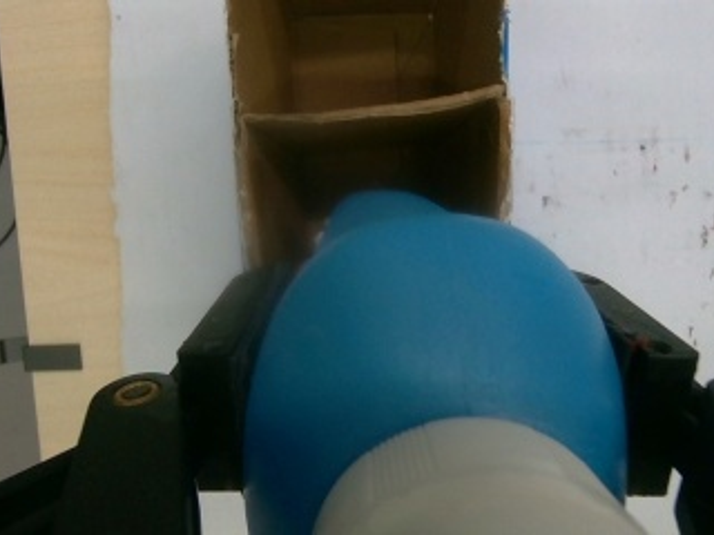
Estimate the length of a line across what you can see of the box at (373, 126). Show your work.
Real span ≈ 9.7 cm
Edges: (238, 133), (507, 120)
Apparent span = √((507 - 238)² + (133 - 120)²) = 269 px
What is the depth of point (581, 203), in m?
0.345
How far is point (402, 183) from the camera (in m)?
0.337
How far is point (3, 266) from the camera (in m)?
1.057
